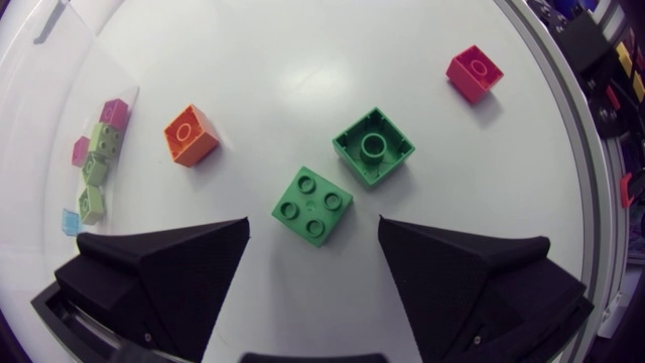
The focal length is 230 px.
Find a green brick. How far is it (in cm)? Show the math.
Location: (314, 202)
Edges: (287, 190), (337, 223)
Size in the image = sqrt((337 - 287)**2 + (223 - 190)**2) = 60 px
Real size ~ 3.1 cm
Depth = focal length * real size / size in the image = 230 * 3.1 / 60 = 11.9 cm
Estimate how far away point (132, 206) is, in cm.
16.0
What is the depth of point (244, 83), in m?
0.168
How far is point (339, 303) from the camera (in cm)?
11.5
